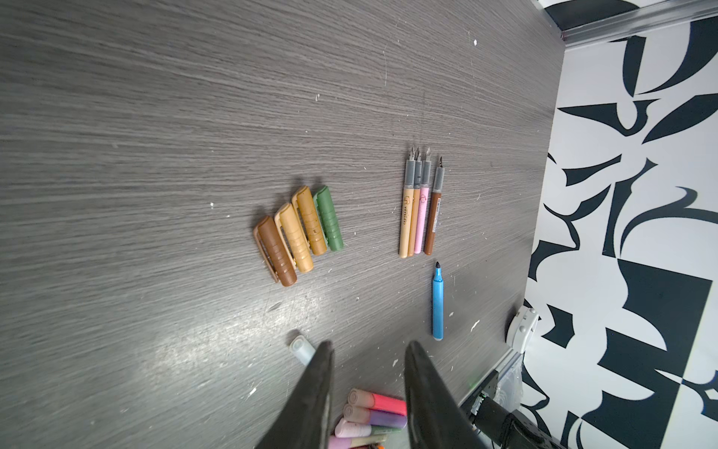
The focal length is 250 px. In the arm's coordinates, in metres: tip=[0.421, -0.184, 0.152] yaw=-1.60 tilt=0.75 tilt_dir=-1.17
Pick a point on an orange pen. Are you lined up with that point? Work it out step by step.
Orange pen: at (285, 217)
Where the gripper would land if lowered straight down: (252, 258)
Error right in the image ≈ 0.023 m
Error up in the image ≈ 0.030 m
Image right, in the arm's axes = (cos(yaw), sin(yaw)) = (cos(-1.60), sin(-1.60)) = (-0.029, -1.000)
Image up, in the arm's axes = (-sin(yaw), cos(yaw)) = (1.000, -0.029)
Move = error right * image right + error up * image up = 0.023 * (-0.029, -1.000) + 0.030 * (1.000, -0.029) = (0.029, -0.024) m
Target = tip + move = (0.421, -0.184) + (0.029, -0.024) = (0.450, -0.208) m
Length of the move = sqrt(0.029^2 + (-0.024)^2) = 0.038 m
Lined up (within 0.02 m)? 0.038 >= 0.02, so no
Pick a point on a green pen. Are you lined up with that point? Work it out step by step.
Green pen: at (322, 197)
Where the gripper would land if lowered straight down: (252, 258)
Error right in the image ≈ 0.058 m
Error up in the image ≈ 0.043 m
Image right, in the arm's axes = (cos(yaw), sin(yaw)) = (cos(-1.60), sin(-1.60)) = (-0.029, -1.000)
Image up, in the arm's axes = (-sin(yaw), cos(yaw)) = (1.000, -0.029)
Move = error right * image right + error up * image up = 0.058 * (-0.029, -1.000) + 0.043 * (1.000, -0.029) = (0.041, -0.059) m
Target = tip + move = (0.421, -0.184) + (0.041, -0.059) = (0.462, -0.243) m
Length of the move = sqrt(0.041^2 + (-0.059)^2) = 0.072 m
Lined up (within 0.02 m)? 0.072 >= 0.02, so no
